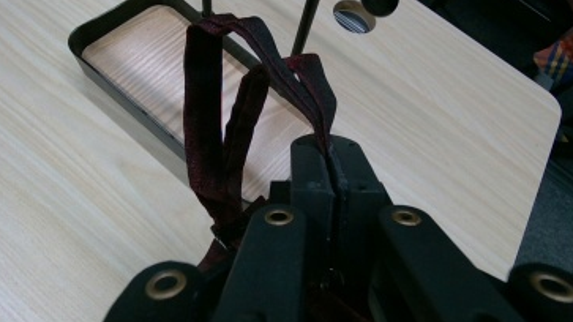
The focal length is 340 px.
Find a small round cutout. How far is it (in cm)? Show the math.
Position in the image: (352, 16)
Endpoints: (338, 3), (369, 31)
Span in the image = √((369 − 338)² + (31 − 3)²) = 42 px
True span ≈ 4.8 cm
Depth = focal length × true span ÷ span in the image = 340 × 4.8 ÷ 42 = 38.9 cm
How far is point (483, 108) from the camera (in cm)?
35.5
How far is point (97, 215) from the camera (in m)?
0.236
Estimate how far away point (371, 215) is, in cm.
7.9
